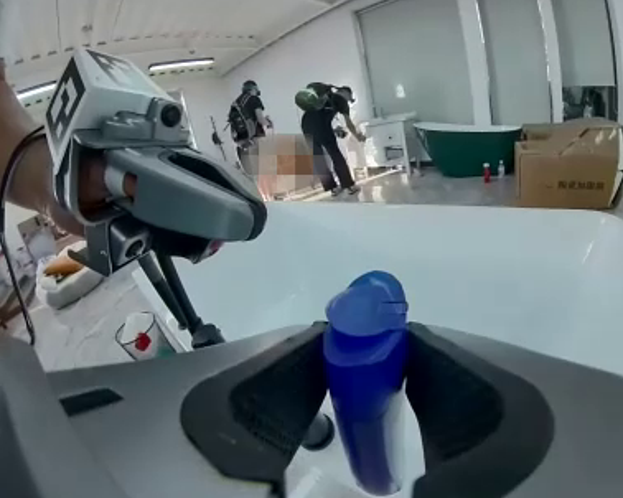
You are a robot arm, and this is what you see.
Of the two, pixel [231, 96] and pixel [511, 84], which one is farther back?
Pixel [231, 96]
Of the two, pixel [569, 286] and pixel [368, 73], which one is farther back?
Pixel [368, 73]
Of the two, pixel [368, 254] and pixel [459, 23], which one is farther back?
Pixel [459, 23]
Compute the norm of the vector from pixel [569, 286] to pixel [368, 73].
~397 centimetres
What's the range from the camera to pixel [444, 7]?
~198 centimetres
What is the Euclidean distance between pixel [459, 23] and pixel [511, 84]?
~108 centimetres
Between pixel [231, 96] and pixel [444, 7], how far is it?
~527 centimetres
